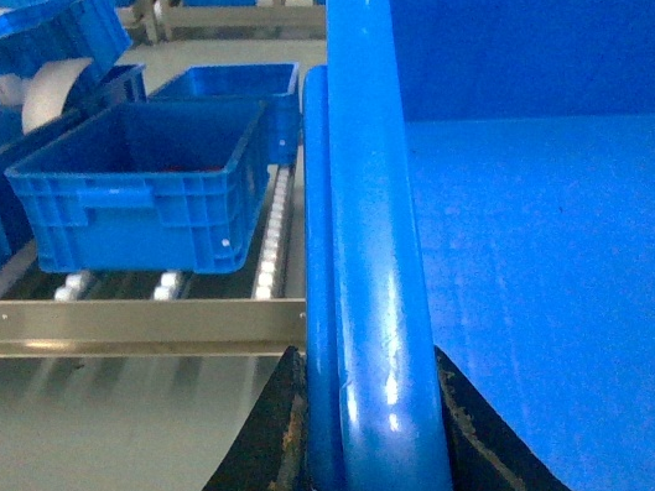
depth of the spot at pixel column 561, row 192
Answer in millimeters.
281
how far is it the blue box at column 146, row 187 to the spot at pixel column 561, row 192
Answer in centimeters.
52.6
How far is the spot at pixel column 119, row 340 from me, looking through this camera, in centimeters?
70.3
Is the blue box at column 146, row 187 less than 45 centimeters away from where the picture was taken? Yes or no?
no
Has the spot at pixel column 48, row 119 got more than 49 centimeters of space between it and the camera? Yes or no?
yes
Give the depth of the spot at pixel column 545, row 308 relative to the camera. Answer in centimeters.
24.9
